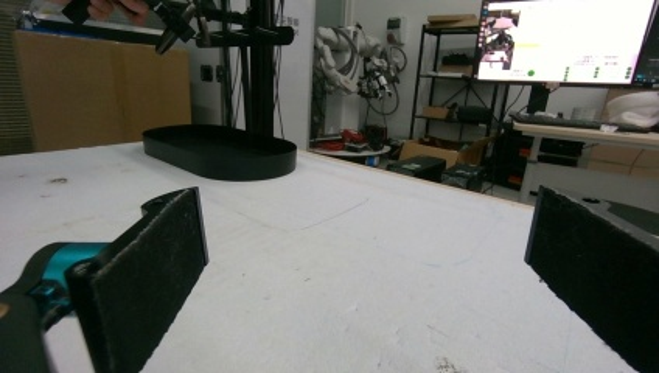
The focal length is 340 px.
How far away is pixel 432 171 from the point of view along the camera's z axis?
69.06 inches

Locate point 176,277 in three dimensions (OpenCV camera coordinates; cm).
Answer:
(-3.5, 2.1, 7.7)

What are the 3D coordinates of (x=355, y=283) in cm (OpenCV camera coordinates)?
(1.8, 6.6, 23.0)

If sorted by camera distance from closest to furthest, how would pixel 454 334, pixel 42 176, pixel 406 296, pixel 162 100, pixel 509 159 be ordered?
pixel 454 334
pixel 406 296
pixel 42 176
pixel 162 100
pixel 509 159

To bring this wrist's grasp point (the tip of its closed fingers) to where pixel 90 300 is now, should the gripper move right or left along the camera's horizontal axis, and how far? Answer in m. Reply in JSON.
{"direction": "left", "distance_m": 0.046}

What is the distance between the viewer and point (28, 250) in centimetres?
24.8

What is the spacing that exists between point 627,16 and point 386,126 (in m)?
2.269

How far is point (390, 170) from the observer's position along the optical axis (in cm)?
170.5

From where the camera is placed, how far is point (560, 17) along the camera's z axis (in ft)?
4.453

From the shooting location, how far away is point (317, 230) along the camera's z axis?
1.004 ft

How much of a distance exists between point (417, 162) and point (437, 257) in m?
1.581

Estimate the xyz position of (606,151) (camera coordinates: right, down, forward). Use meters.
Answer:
(1.489, -0.185, 1.797)

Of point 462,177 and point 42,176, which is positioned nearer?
point 42,176

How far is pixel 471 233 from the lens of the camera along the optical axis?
31.4 cm

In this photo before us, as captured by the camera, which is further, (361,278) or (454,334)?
(361,278)

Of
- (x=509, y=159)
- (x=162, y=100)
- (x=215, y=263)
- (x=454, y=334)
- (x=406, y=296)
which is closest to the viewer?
(x=454, y=334)

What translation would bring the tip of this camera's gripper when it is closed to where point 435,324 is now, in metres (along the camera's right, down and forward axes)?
(0.053, 0.073, 0.083)

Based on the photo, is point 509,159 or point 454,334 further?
point 509,159

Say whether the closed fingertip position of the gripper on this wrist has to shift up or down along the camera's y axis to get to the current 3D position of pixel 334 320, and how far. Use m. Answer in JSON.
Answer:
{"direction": "down", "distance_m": 0.071}

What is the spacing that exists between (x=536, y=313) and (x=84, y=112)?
2014 millimetres

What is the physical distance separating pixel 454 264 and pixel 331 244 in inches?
3.85

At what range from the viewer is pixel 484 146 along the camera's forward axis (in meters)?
2.579

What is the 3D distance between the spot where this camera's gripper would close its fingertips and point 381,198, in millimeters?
288

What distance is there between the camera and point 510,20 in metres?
1.444

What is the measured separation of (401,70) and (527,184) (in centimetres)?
194.9

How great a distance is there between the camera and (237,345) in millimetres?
173

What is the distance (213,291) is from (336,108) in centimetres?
303.5
